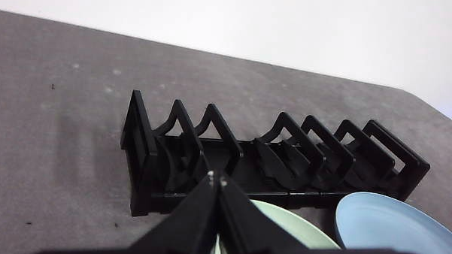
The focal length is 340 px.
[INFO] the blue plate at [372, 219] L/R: right
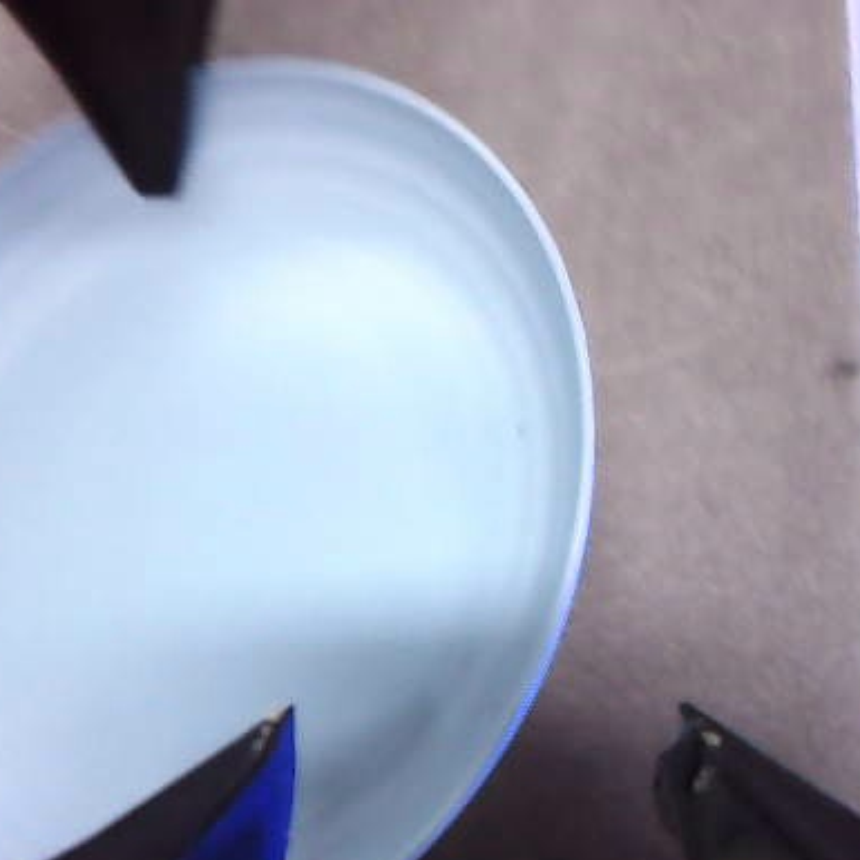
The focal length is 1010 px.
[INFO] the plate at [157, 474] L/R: left
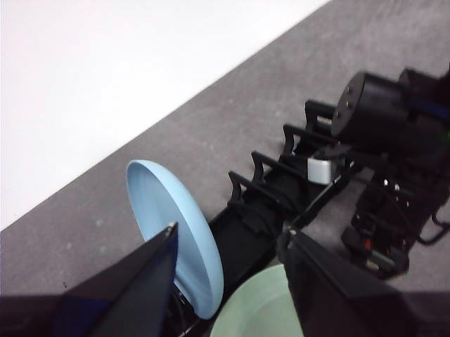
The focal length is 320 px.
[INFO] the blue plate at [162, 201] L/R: left
